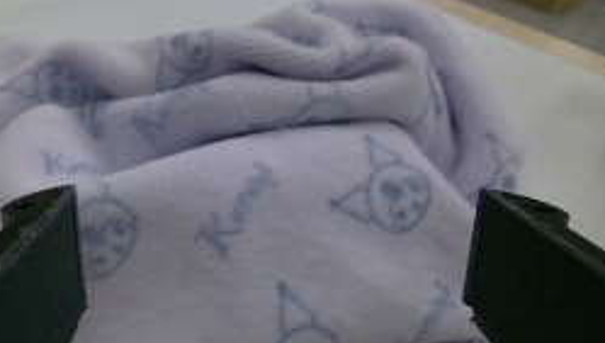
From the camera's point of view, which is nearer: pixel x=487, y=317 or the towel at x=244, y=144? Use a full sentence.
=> Comparing how far pixel x=487, y=317 and the towel at x=244, y=144 are from the camera, the nearer is pixel x=487, y=317.
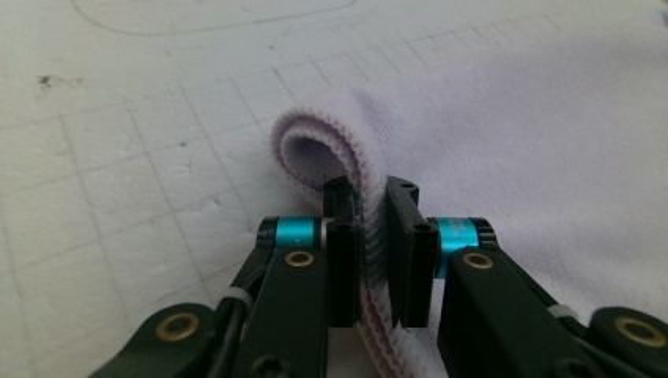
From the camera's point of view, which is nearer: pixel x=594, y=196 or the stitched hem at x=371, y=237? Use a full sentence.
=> Comparing how far pixel x=594, y=196 and the stitched hem at x=371, y=237 are from the camera, the nearer is the stitched hem at x=371, y=237.
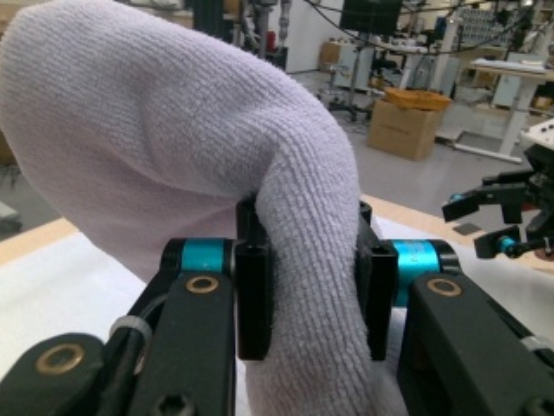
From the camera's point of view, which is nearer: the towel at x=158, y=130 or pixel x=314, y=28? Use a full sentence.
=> Comparing how far the towel at x=158, y=130 and pixel x=314, y=28 are from the camera, the nearer is the towel at x=158, y=130.
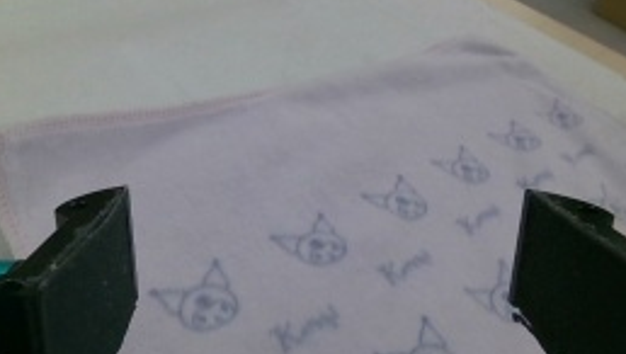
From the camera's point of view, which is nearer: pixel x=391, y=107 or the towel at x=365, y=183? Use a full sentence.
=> Comparing how far pixel x=391, y=107 and the towel at x=365, y=183 are from the camera, the nearer is the towel at x=365, y=183.
